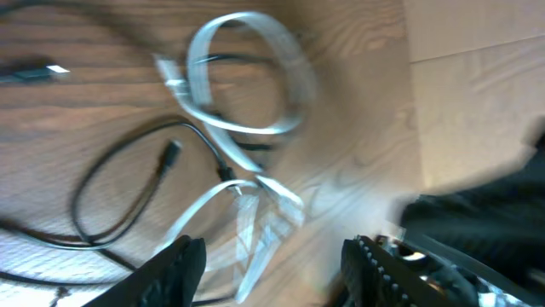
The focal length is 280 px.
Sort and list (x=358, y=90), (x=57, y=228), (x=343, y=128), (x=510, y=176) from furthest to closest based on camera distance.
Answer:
(x=358, y=90) > (x=343, y=128) > (x=57, y=228) > (x=510, y=176)

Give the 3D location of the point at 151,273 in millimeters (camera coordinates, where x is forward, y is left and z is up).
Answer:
(67, 30, -29)

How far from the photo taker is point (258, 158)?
1.124ft

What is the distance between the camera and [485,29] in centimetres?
64.3

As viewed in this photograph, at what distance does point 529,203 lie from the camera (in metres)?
0.12

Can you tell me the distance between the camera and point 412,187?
0.79 metres

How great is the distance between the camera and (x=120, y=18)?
0.23 meters

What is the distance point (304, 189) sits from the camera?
0.41 meters

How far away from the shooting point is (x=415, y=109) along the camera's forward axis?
80.7 centimetres

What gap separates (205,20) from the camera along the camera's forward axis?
0.935 feet

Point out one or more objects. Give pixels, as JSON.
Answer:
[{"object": "white cable", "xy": [245, 223]}, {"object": "black cable", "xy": [171, 153]}]

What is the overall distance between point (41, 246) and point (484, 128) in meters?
0.90

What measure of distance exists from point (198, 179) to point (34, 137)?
0.13 metres

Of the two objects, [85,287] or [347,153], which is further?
[347,153]

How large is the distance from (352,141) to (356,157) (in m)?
0.03

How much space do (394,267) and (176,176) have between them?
23.0cm

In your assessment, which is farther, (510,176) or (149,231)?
(149,231)

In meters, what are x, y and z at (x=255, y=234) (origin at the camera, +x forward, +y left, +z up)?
(0.339, 0.024, -0.099)
